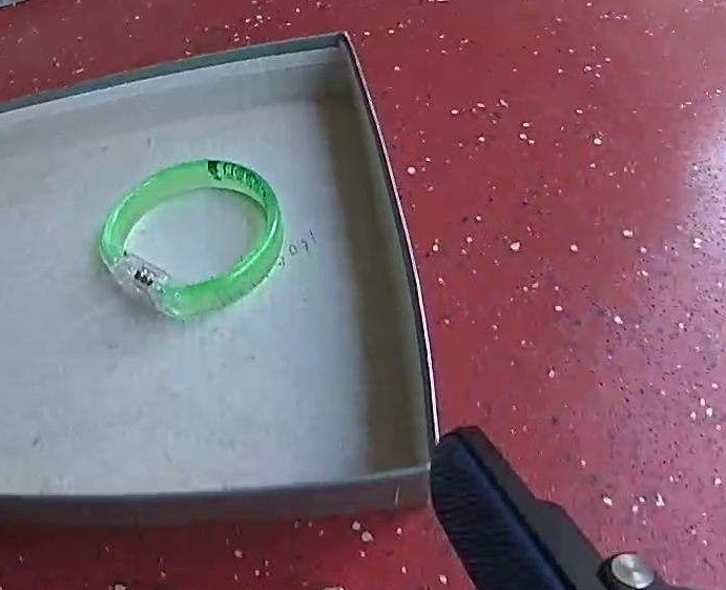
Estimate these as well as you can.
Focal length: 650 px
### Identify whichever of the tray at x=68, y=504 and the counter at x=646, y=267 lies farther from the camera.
The counter.

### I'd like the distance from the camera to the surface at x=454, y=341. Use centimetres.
23.7 centimetres.

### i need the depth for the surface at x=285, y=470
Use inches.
8.2 inches.

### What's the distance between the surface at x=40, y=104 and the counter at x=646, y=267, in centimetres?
29.8 centimetres.

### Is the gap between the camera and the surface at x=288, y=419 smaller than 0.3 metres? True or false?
True.

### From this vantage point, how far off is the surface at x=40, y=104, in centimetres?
29.1 centimetres.

